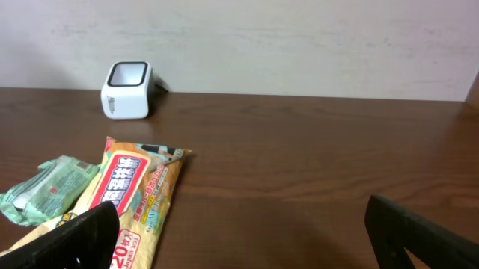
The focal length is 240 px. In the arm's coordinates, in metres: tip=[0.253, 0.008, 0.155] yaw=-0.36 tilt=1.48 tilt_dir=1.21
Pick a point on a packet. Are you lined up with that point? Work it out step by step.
Packet: at (133, 182)
Going straight down, the gripper lands: below the picture
Gap right in the picture ≈ -0.116 m
Gap up in the picture ≈ 0.140 m
Picture right, in the arm's axes = (cos(yaw), sin(yaw)) = (cos(-0.36), sin(-0.36)) = (0.936, -0.352)
Picture up, in the arm's axes = (-sin(yaw), cos(yaw)) = (0.352, 0.936)
Move = gap right · picture right + gap up · picture up = -0.116 · (0.936, -0.352) + 0.140 · (0.352, 0.936) = (-0.059, 0.172) m
Target = tip + move = (0.253, 0.008) + (-0.059, 0.172) = (0.194, 0.180) m
Length of the move = √((-0.059)² + 0.172²) = 0.182 m
Lined up (within 0.02 m)? 0.182 ≥ 0.02, so no
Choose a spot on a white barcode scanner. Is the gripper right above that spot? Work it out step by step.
White barcode scanner: at (129, 87)
Going straight down, the gripper lands: below the picture
Gap right in the picture ≈ -0.212 m
Gap up in the picture ≈ 0.383 m
Picture right, in the arm's axes = (cos(yaw), sin(yaw)) = (cos(-0.36), sin(-0.36)) = (0.936, -0.352)
Picture up, in the arm's axes = (-sin(yaw), cos(yaw)) = (0.352, 0.936)
Move = gap right · picture right + gap up · picture up = -0.212 · (0.936, -0.352) + 0.383 · (0.352, 0.936) = (-0.064, 0.433) m
Target = tip + move = (0.253, 0.008) + (-0.064, 0.433) = (0.189, 0.441) m
Length of the move = √((-0.064)² + 0.433²) = 0.438 m
Lined up (within 0.02 m)? 0.438 ≥ 0.02, so no
